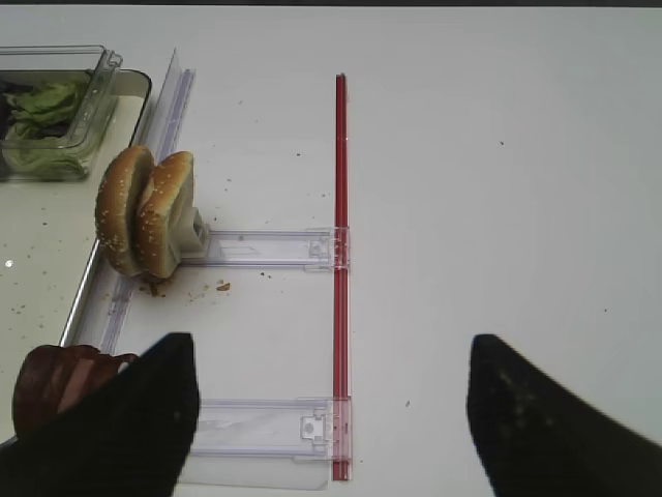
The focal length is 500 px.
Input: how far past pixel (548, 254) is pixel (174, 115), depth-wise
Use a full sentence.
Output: The difference in camera distance, pixel (174, 115) minus pixel (548, 254), is 9.7 cm.
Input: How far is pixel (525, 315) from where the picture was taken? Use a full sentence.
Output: Pixel (525, 315) appears at a camera distance of 37.4 cm.
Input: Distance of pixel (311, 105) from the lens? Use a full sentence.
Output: From the viewpoint of this photo, pixel (311, 105) is 51.6 cm away.
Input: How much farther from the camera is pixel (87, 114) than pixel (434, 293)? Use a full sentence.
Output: The depth offset of pixel (87, 114) relative to pixel (434, 293) is 5.8 cm.
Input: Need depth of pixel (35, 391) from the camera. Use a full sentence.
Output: Seen from the camera, pixel (35, 391) lies at a depth of 27.2 cm.
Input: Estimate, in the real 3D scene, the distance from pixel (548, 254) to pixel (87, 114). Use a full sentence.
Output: Pixel (548, 254) and pixel (87, 114) are 40.7 cm apart.
